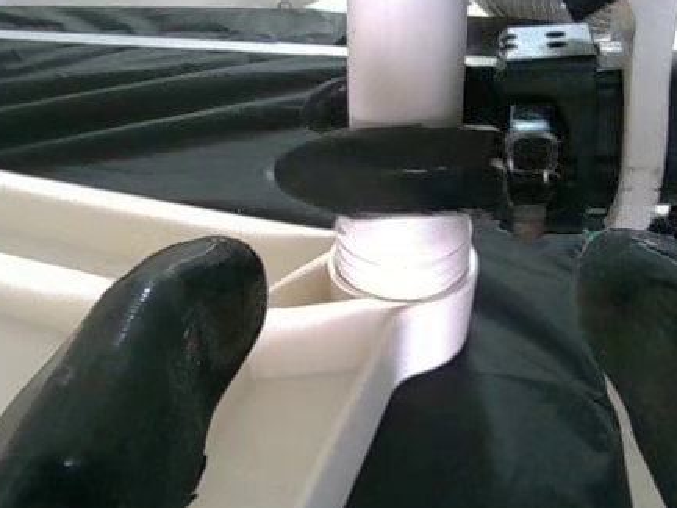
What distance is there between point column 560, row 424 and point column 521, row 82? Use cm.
13.5 cm
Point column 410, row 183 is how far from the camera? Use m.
0.177 m
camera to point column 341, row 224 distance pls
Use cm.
21.5 cm
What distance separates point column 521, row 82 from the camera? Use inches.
6.8 in
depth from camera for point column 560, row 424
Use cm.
24.0 cm
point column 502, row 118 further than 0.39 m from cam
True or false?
false
